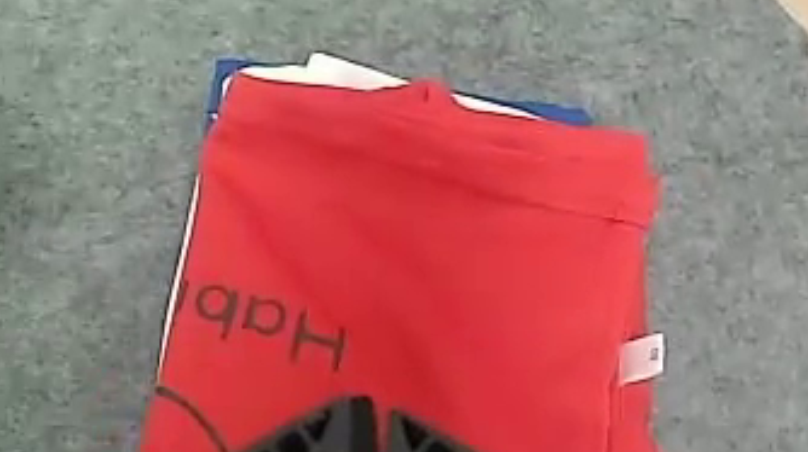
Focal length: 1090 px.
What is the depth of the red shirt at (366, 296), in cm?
34.9
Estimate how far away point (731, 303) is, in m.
0.437
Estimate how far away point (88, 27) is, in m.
0.414
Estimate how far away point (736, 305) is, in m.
0.438
